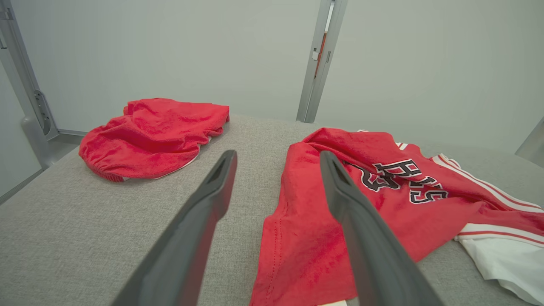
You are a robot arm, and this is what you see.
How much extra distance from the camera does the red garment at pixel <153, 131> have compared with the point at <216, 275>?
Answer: About 11.2cm.
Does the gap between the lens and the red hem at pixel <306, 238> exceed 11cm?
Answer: yes
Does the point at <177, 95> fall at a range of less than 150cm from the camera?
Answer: yes
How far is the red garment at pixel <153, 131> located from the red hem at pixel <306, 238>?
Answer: It comes to 24.9cm.
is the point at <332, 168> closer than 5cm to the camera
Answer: no
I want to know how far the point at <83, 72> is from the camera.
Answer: It's 71.7cm away.
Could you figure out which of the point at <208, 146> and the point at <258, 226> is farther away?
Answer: The point at <208, 146> is the farther one.
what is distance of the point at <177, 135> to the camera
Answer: I'd say 28.7cm.
